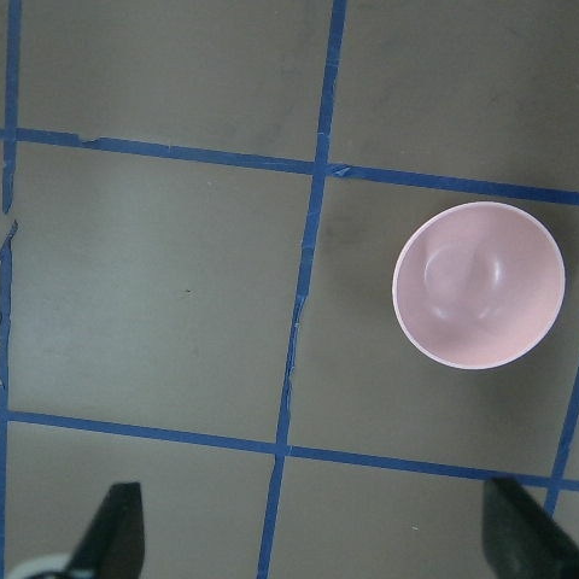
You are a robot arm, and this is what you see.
distance gripper fingertips→the bowl at column 478, row 288? In cm, please.
About 32.7 centimetres.

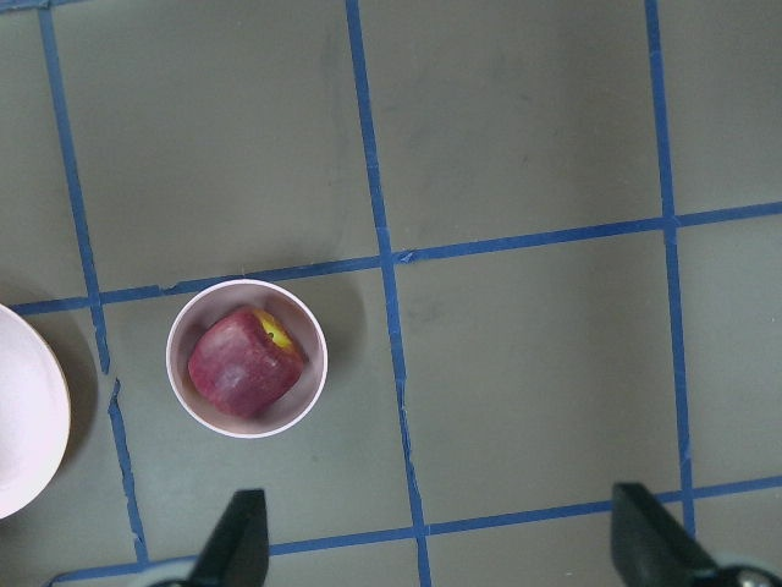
distance gripper fingertips→the bowl at column 218, row 300? In cm, please.
About 32.0 centimetres.

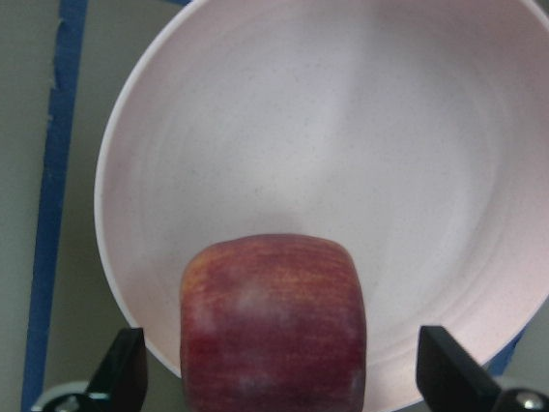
distance gripper fingertips→the bowl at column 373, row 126? In cm, please.
About 9.8 centimetres.

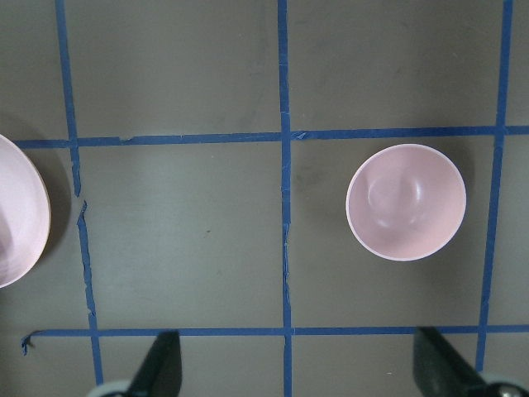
distance gripper fingertips→the bowl at column 407, row 194? In cm, please.
About 31.7 centimetres.

